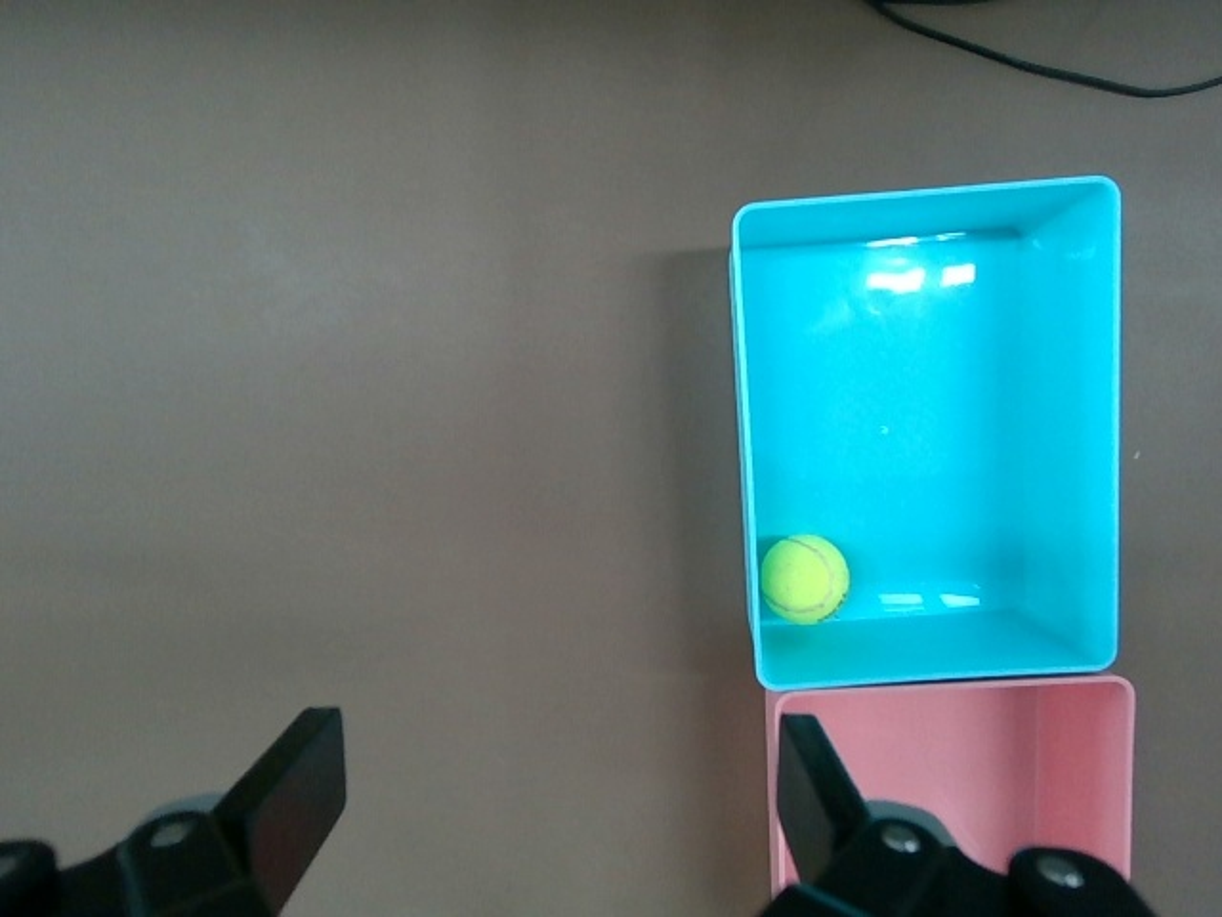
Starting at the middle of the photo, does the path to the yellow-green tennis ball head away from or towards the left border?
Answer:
away from
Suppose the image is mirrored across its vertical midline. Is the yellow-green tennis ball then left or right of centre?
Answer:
left
